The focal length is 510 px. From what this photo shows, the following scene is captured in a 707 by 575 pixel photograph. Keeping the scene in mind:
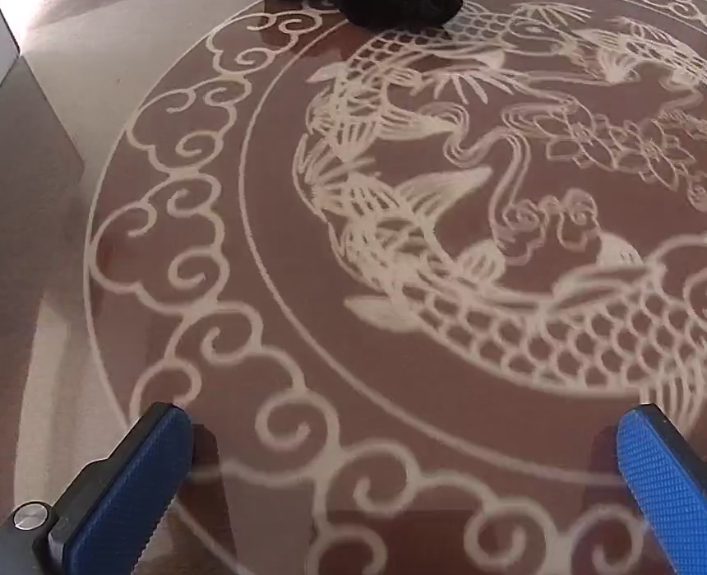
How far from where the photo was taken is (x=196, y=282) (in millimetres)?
139

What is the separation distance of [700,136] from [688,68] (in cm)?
5.0

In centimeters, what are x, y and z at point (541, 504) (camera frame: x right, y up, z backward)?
(4.1, -5.0, -10.2)

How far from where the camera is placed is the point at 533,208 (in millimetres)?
142

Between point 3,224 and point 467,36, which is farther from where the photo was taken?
point 467,36

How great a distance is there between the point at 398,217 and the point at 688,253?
90mm

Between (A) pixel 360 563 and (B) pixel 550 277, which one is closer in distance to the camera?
(A) pixel 360 563

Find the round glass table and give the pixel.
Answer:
(2, 350)

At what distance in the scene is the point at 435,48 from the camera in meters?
0.186

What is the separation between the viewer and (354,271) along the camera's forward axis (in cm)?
13.6

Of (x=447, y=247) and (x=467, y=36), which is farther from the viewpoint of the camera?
(x=467, y=36)

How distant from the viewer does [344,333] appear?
127 mm

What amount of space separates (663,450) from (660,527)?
1.6 cm

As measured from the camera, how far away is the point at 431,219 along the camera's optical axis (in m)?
0.143

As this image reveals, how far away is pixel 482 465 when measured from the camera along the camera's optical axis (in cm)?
10.8

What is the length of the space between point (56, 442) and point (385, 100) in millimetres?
152

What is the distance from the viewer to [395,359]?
0.403 ft

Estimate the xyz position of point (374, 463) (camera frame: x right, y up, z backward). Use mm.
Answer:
(4, -40, -111)
